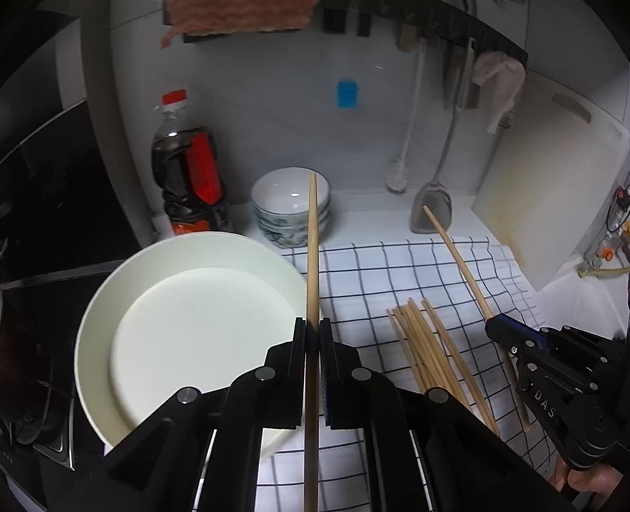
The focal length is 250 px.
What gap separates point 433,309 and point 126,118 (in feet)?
1.844

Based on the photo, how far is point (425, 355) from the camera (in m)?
0.283

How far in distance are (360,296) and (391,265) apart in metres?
0.075

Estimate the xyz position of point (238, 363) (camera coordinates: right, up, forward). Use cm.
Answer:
(-8.4, -11.7, 24.8)

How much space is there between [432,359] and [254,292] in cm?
24.8

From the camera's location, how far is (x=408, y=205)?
497 millimetres

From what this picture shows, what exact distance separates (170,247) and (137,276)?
0.063 m

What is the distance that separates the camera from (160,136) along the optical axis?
0.795ft

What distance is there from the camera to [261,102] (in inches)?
12.49

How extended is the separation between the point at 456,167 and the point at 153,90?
1.931 ft

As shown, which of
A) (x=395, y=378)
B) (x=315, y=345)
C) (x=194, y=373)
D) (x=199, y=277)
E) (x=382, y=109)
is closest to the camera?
(x=315, y=345)

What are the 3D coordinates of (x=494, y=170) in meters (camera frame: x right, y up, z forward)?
(0.412, 0.198, 0.441)

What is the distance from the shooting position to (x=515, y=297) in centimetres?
35.4

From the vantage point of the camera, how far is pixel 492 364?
0.270 metres

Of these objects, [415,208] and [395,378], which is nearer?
[395,378]

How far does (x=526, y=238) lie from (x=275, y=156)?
52.2 cm

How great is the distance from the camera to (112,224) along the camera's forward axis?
30.3cm

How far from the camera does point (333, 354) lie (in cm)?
8.9

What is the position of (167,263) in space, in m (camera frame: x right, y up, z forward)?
(-0.205, -0.010, 0.306)

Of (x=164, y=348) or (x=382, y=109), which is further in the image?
(x=382, y=109)

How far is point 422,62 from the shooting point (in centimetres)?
28.4

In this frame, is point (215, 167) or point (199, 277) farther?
point (199, 277)

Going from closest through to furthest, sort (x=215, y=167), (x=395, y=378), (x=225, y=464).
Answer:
(x=225, y=464) → (x=395, y=378) → (x=215, y=167)
